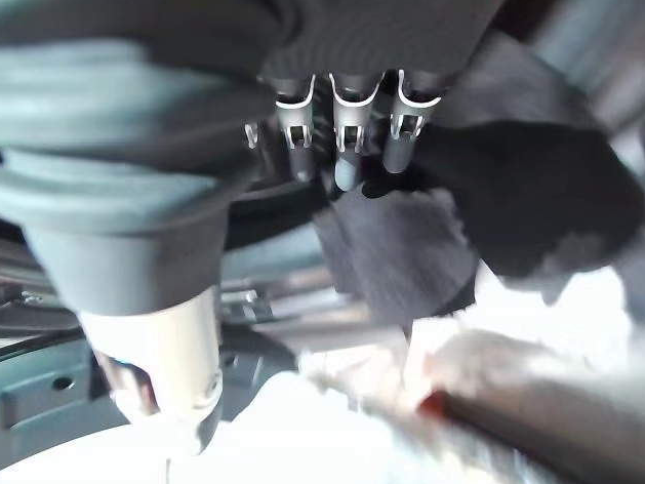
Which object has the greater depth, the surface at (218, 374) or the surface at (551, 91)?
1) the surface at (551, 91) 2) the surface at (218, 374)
1
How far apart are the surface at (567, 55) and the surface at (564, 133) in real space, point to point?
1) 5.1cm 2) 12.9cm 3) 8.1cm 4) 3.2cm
4
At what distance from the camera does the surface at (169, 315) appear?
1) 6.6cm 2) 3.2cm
1
